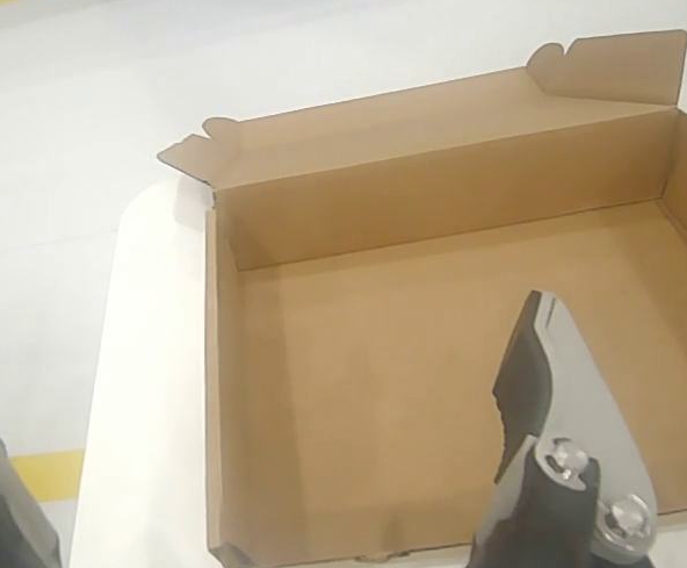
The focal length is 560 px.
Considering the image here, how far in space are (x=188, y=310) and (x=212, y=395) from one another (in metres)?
0.130

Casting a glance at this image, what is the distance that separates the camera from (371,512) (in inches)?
11.83

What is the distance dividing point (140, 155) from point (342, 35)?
85.2cm

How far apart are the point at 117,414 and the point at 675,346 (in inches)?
13.32

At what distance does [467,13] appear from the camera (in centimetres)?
199.0

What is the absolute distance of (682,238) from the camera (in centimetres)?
39.3

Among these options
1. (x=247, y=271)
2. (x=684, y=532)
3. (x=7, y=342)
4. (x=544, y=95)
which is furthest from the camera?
(x=7, y=342)

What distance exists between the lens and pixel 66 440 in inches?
43.88

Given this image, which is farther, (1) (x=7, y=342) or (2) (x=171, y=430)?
(1) (x=7, y=342)

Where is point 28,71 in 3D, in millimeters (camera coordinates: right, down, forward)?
(-1305, -891, 2115)

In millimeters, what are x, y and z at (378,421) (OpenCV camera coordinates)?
(20, 80, 333)

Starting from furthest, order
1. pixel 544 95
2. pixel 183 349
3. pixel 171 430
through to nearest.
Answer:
pixel 544 95, pixel 183 349, pixel 171 430

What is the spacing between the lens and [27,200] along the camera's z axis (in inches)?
63.04

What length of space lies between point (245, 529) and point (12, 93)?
2.326m

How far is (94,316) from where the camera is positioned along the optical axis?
1.311 m

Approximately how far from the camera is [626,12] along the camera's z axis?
1.888 m

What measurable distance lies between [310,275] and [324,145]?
13.6 centimetres

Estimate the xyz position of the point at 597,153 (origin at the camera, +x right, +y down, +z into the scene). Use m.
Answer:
(0.167, -0.086, 0.392)

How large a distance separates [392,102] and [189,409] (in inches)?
15.41

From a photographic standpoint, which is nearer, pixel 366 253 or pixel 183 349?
pixel 183 349

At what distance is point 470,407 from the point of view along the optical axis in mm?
335

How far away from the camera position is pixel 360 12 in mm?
2080

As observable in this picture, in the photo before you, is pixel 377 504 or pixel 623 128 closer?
pixel 377 504
